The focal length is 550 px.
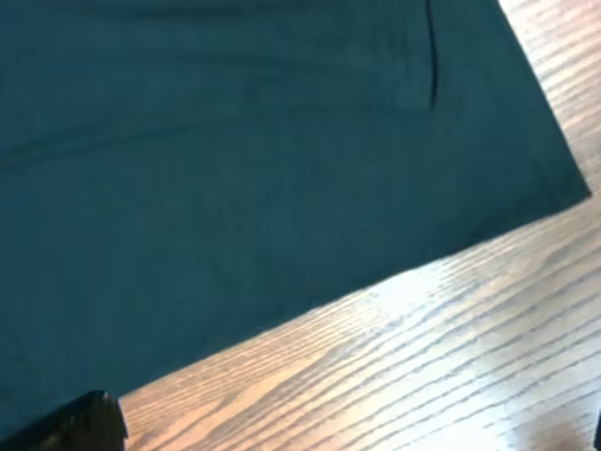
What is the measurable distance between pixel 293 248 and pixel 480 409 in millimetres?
153

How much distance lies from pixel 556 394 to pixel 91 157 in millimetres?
338

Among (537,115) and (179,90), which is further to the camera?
(179,90)

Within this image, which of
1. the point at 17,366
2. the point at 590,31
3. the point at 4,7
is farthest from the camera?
the point at 17,366

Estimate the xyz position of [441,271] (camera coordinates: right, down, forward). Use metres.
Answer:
(0.086, 0.028, 0.322)

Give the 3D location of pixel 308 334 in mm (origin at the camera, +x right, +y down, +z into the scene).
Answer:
(6, 70, 356)

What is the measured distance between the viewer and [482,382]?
1.062 ft

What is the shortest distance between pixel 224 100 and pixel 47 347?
230 mm

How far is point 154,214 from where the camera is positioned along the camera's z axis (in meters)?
0.380

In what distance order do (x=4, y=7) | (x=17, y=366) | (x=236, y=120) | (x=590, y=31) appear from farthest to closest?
(x=17, y=366)
(x=4, y=7)
(x=236, y=120)
(x=590, y=31)

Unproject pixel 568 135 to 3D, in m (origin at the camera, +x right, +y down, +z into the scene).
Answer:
(0.149, -0.050, 0.288)

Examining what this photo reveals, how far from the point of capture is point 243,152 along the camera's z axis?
0.353 meters

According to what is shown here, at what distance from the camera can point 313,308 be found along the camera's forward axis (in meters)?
0.353

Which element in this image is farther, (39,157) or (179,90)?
(39,157)

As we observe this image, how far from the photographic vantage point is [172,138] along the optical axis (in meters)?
0.368

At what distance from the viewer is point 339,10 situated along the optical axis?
0.321m

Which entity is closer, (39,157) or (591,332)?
(591,332)

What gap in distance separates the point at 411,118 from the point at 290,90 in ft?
0.252

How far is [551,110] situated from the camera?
0.950ft

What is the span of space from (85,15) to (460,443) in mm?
369

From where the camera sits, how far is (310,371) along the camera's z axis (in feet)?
1.180

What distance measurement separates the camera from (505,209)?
0.305 metres

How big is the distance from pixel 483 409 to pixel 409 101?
192 millimetres
